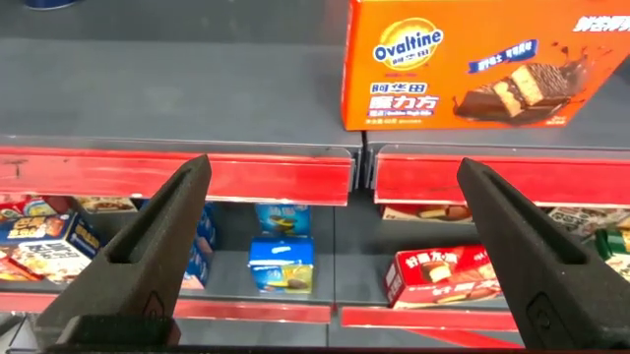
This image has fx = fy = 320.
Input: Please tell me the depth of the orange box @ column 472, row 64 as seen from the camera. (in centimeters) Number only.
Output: 19.6
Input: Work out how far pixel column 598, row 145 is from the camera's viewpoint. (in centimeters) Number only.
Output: 22.6
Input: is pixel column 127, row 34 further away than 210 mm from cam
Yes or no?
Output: yes
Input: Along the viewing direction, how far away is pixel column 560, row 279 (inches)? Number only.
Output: 2.8
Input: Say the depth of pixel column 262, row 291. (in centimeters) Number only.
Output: 56.6
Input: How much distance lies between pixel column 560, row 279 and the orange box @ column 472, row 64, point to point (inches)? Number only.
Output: 6.3
